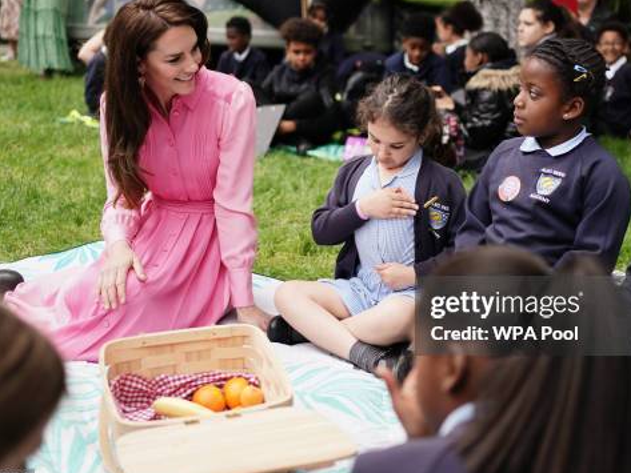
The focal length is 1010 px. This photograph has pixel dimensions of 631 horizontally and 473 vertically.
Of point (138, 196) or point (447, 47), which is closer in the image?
point (138, 196)

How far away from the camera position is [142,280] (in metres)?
3.36

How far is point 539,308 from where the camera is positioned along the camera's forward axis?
5.15 feet

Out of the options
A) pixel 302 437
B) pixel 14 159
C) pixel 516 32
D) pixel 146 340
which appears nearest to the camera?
pixel 302 437

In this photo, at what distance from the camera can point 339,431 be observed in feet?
7.69

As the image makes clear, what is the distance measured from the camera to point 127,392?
2.80 m

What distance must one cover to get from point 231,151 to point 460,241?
836 mm

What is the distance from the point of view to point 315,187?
560 centimetres

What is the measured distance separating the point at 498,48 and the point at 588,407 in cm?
496

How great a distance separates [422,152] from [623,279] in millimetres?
797

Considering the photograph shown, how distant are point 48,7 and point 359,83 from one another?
387 centimetres

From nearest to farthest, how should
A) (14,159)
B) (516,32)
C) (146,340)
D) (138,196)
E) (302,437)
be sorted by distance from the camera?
(302,437) → (146,340) → (138,196) → (14,159) → (516,32)

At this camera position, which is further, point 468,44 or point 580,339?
point 468,44

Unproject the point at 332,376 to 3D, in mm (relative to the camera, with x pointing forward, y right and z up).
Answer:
(3222, 56, -448)

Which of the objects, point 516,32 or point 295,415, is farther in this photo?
point 516,32

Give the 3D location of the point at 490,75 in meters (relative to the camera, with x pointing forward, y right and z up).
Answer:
(5.80, 1.01, 0.94)

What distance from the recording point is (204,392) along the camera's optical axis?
109 inches

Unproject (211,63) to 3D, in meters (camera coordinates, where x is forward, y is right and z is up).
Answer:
(8.59, -0.89, 1.48)

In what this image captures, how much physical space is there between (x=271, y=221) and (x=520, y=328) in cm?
344

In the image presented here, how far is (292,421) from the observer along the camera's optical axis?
7.85 feet

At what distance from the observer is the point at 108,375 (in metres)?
2.85

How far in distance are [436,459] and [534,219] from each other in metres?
1.80

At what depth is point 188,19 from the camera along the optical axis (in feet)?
10.8
